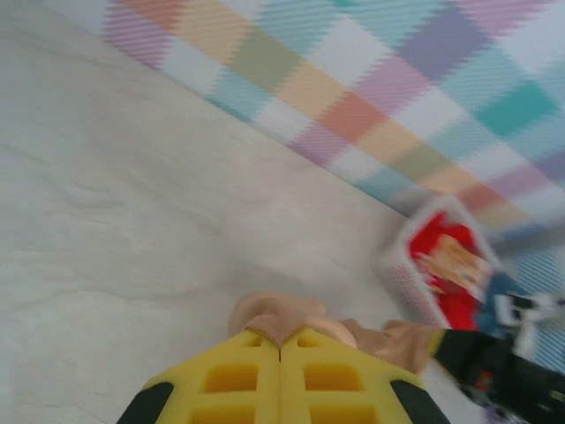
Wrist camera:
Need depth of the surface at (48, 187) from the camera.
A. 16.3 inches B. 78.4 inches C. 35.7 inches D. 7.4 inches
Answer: A. 16.3 inches
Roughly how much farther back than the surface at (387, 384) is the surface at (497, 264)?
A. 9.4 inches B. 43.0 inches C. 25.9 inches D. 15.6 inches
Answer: C. 25.9 inches
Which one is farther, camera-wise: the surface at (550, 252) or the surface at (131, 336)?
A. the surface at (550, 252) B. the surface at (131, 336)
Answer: A. the surface at (550, 252)
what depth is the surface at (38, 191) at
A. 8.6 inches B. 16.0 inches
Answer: B. 16.0 inches
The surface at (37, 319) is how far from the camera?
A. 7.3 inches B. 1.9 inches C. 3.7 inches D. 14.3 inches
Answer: D. 14.3 inches
